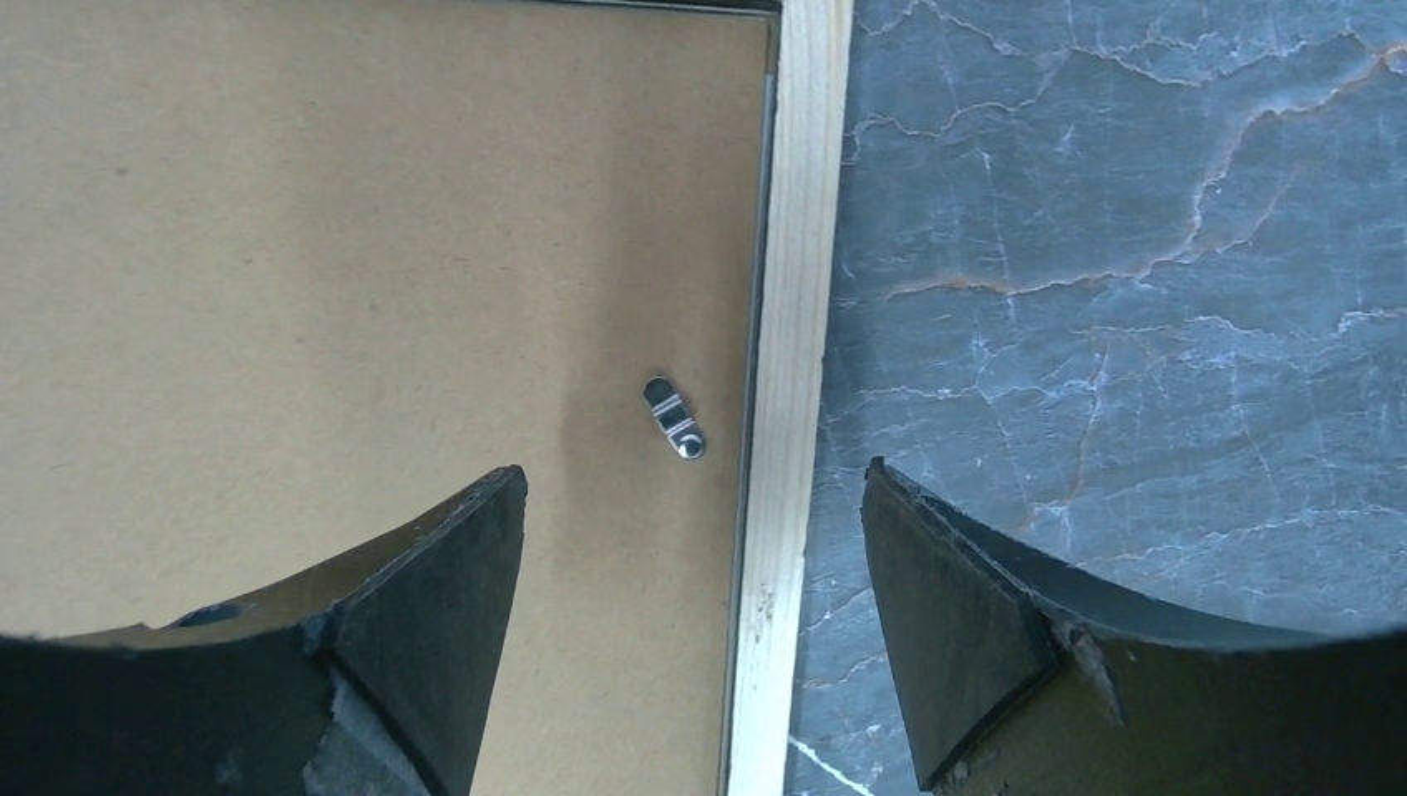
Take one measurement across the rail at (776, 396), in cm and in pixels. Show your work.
Actual span ≈ 1.7 cm
Opposite edges: (752, 394), (818, 400)
Apparent span = √((818 − 752)² + (400 − 394)²) = 66 px
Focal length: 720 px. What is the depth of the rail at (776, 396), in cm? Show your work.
Distance = focal length × actual span / apparent span = 720 × 1.7 / 66 = 18.5 cm
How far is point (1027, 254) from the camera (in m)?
0.183
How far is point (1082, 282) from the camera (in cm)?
18.5
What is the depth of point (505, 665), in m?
0.197
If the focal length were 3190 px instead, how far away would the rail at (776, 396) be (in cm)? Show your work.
Distance = focal length × actual span / apparent span = 3190 × 1.7 / 66 = 82.2 cm
